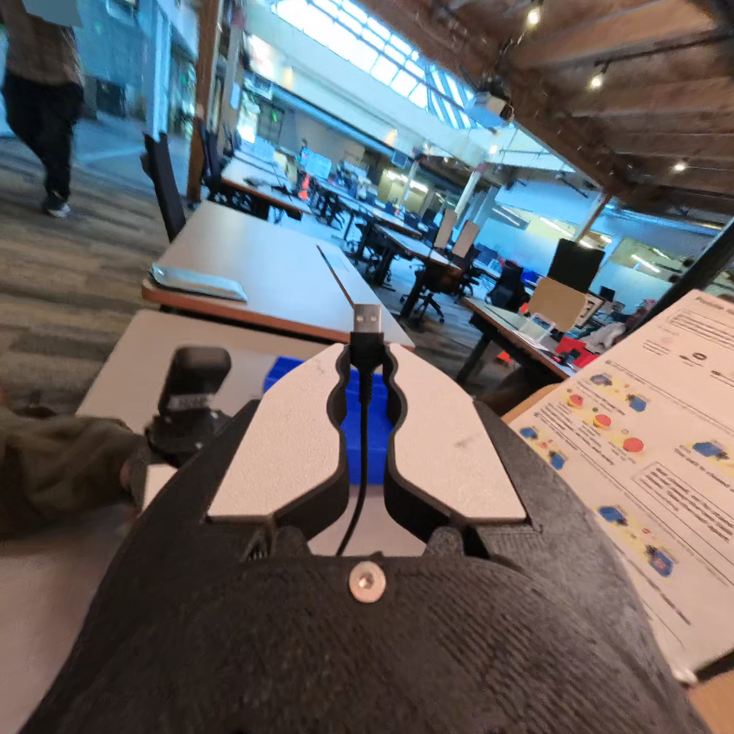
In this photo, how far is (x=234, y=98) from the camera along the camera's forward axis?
495.7 centimetres

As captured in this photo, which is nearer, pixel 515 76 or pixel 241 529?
pixel 241 529

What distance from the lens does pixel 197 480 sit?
2.77 inches

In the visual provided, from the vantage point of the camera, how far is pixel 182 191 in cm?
442.2

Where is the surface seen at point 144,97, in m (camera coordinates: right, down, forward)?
(-3.274, -3.967, 4.536)

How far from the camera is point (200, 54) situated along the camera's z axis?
3.667 metres

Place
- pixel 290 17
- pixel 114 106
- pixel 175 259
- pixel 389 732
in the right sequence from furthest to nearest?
pixel 290 17, pixel 114 106, pixel 175 259, pixel 389 732

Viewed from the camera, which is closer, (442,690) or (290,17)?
(442,690)

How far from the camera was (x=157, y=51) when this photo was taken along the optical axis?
4.313m

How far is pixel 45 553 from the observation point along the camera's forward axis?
30.7cm

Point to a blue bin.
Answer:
(379, 444)

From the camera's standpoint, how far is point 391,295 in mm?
4318

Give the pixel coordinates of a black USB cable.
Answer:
(367, 349)

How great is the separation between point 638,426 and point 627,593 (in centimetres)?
45.5

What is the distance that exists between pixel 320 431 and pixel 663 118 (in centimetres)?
687.9

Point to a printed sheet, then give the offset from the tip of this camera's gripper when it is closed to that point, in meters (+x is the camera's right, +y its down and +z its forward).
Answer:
[635, 457], offset (0.329, 0.118, 0.232)

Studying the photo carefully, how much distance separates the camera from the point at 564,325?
179.8 centimetres

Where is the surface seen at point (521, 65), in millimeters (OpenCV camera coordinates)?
(2076, -4053, 4135)

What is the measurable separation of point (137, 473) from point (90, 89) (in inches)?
251.28

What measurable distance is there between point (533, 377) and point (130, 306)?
2.647 metres
